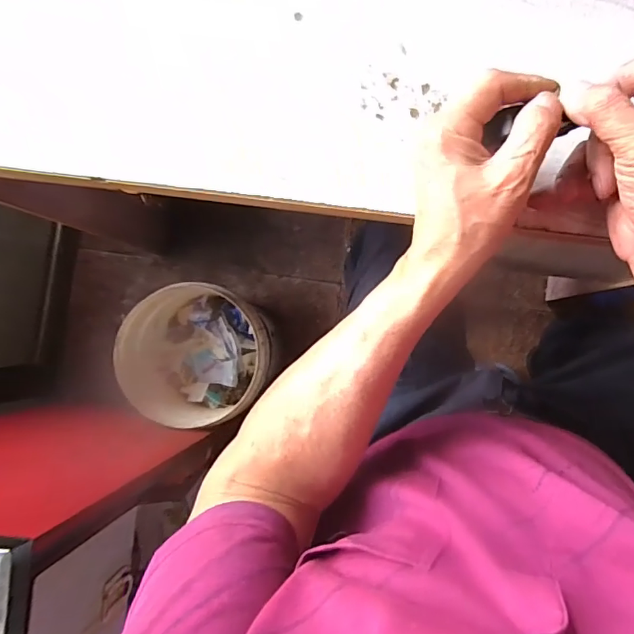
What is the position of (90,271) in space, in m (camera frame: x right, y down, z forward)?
(-0.506, -0.109, 1.196)

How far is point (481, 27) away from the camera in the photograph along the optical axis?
32.9 cm

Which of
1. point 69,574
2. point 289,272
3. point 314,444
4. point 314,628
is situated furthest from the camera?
point 289,272

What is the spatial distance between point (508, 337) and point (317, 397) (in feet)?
2.90

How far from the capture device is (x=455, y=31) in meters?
0.33

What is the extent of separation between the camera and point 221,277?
1161mm

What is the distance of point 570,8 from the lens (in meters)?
0.32

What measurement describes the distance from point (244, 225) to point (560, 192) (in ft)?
2.91

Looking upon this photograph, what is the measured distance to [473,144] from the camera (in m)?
0.25

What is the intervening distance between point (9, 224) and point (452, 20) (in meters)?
1.16

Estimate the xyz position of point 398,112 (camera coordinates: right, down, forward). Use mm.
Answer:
(64, -152, 340)

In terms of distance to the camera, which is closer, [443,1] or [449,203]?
[449,203]

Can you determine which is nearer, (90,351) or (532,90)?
(532,90)

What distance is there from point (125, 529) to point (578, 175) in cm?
60.9

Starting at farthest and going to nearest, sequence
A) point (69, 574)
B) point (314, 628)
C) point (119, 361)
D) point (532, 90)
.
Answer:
1. point (119, 361)
2. point (69, 574)
3. point (532, 90)
4. point (314, 628)

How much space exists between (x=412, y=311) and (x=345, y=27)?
22.2cm

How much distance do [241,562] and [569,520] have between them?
7.96 inches

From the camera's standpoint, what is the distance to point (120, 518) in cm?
59.3

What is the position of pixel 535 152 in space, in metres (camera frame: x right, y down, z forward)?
(0.122, -0.091, 0.239)

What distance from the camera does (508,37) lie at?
326 mm

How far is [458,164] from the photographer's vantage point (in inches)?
9.96

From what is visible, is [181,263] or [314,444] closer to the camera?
[314,444]

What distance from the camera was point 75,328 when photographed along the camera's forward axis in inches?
47.80
